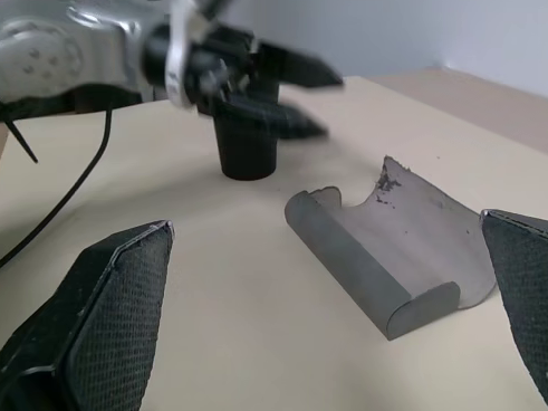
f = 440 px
Along the camera's viewing axis, pixel (309, 400) is 9.1 in out.
As far as I can tell, pixel (359, 251) is 11.8 in from the camera.
Pixel (205, 44) lies at a distance from pixel (334, 246) of about 6.7 in.
The real-world distance between pixel (261, 231) and pixel (359, 251) is approximately 4.0 in.
From the viewpoint of this photo, pixel (334, 246) is 12.3 in away.
